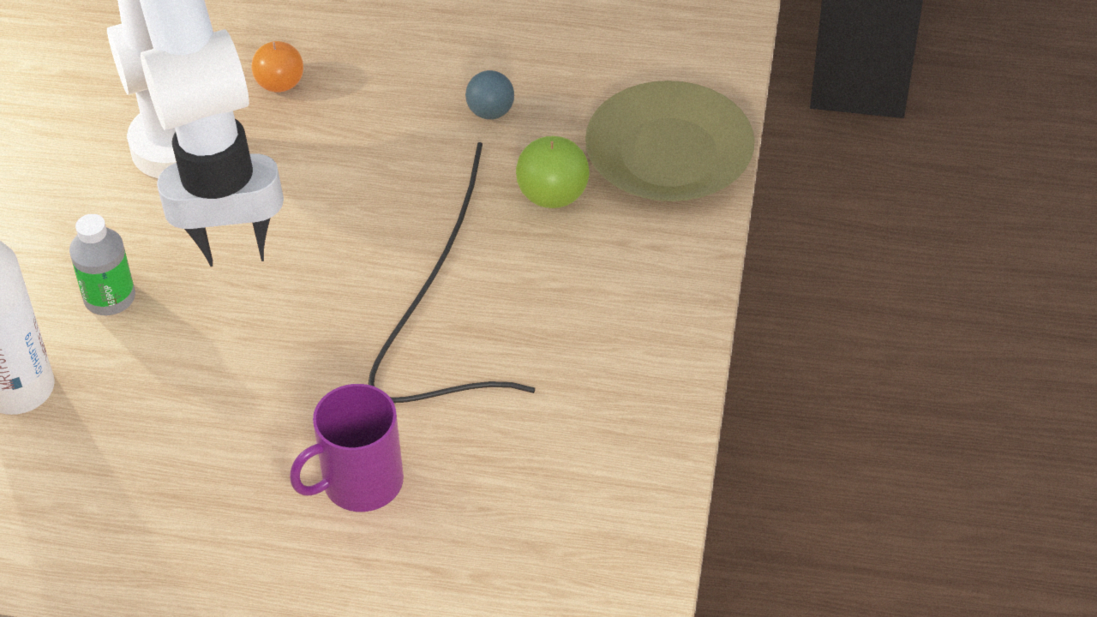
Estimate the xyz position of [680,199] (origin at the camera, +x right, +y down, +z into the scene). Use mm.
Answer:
(147, -121, 2343)

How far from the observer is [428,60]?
252.8cm

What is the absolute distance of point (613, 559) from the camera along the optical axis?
81.40 inches

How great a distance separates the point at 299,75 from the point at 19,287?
52.0 centimetres

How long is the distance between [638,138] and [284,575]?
690 mm

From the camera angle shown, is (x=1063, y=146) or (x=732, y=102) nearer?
(x=732, y=102)

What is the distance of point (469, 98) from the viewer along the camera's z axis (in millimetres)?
2432

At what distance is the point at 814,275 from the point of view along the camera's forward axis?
10.274 feet

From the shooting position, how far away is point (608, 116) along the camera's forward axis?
2.437 metres

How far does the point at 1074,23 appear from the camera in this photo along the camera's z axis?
347.6 centimetres

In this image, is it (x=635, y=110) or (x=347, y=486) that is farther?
(x=635, y=110)

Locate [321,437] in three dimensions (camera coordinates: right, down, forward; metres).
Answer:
(-0.219, 0.124, 2.039)

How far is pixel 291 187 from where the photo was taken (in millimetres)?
2397

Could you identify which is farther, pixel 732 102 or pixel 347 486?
pixel 732 102

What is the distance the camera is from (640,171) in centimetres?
239.9

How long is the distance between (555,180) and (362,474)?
1.438ft

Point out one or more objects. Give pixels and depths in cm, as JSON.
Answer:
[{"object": "mug", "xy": [354, 467], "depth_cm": 205.0}]

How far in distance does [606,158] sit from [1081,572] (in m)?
0.910
